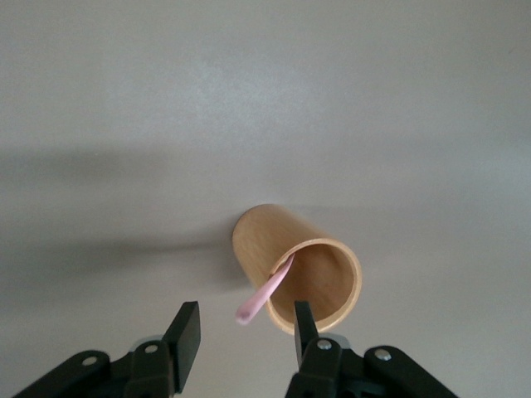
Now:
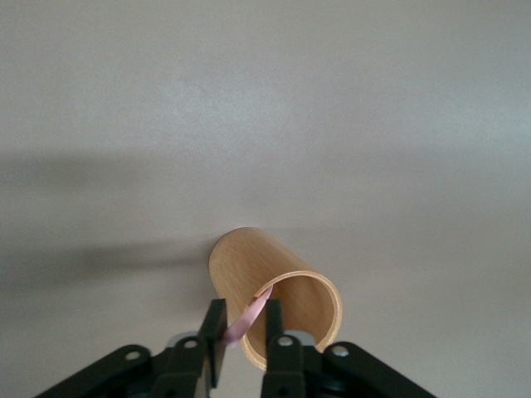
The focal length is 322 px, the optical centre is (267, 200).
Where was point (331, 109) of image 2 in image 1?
[350, 87]
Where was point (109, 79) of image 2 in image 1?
[137, 61]
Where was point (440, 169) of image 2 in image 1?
[461, 146]
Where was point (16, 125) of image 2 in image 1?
[54, 107]
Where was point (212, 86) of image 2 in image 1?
[234, 66]
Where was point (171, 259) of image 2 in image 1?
[197, 234]
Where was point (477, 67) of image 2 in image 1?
[501, 40]
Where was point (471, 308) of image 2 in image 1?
[492, 288]
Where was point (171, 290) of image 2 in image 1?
[197, 263]
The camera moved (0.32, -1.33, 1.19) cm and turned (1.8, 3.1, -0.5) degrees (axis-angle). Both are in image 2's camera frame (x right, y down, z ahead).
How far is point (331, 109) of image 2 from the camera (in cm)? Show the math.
Match in image 1: (350, 87)
Lens distortion: small
Without the rotation = (350, 87) rotated by (-1.8, -3.1, 0.5) degrees = (332, 100)
Shift in y = 100 − 109 = -9 px, too small to triangulate
Depth by eye ≈ 34.1 cm
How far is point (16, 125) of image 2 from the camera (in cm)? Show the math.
Match in image 1: (54, 107)
Lens distortion: small
Without the rotation = (54, 107) rotated by (-1.8, -3.1, 0.5) degrees = (31, 113)
Shift in x = 31 − 16 = 15 px
Pixels from centre = 31 − 267 = -236 px
Depth = (focal length × move right − pixels from centre × move ahead) / shift = (322 × 0.32 − (-236) × 1.19) / 15 = (103.04 − (-280.84)) / 15 = 383.88 / 15 = 25.6 cm
